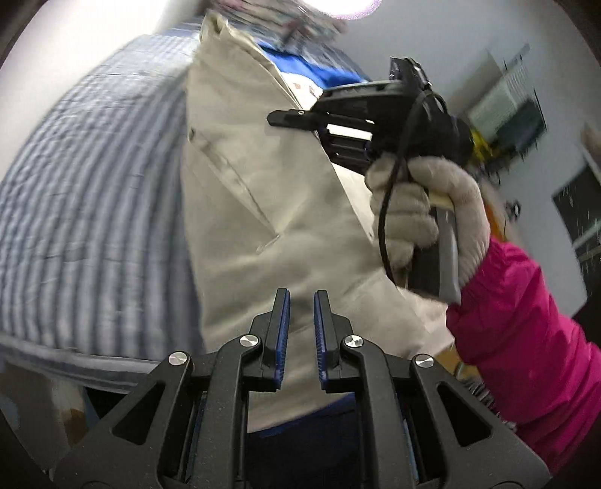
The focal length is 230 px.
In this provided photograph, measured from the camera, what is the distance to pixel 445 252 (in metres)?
0.137

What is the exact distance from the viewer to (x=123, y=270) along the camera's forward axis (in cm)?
15.5

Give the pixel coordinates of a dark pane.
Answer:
(579, 203)

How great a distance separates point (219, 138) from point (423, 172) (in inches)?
7.31

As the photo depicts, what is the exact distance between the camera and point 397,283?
155mm

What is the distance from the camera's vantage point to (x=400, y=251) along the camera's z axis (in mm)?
153

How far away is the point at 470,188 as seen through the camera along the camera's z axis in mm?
130

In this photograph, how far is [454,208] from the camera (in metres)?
0.143

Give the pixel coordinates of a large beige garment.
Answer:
[262,225]

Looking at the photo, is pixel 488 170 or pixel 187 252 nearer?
pixel 187 252

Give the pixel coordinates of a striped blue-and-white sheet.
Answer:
(94, 207)

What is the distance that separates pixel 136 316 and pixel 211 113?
211 millimetres

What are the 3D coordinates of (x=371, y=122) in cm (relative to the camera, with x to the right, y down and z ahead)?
(5.5, -9.0, 15.5)

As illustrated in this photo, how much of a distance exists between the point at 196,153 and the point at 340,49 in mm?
1749

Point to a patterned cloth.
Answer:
(271, 18)

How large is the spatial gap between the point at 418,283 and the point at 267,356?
12.0cm

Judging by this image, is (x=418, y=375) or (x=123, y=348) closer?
(x=418, y=375)

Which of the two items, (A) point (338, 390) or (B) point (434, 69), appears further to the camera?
(B) point (434, 69)

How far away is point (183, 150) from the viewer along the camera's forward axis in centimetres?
23.5

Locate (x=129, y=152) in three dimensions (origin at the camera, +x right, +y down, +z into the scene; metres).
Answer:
(-0.197, -0.102, 0.201)

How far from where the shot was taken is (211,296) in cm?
15.5
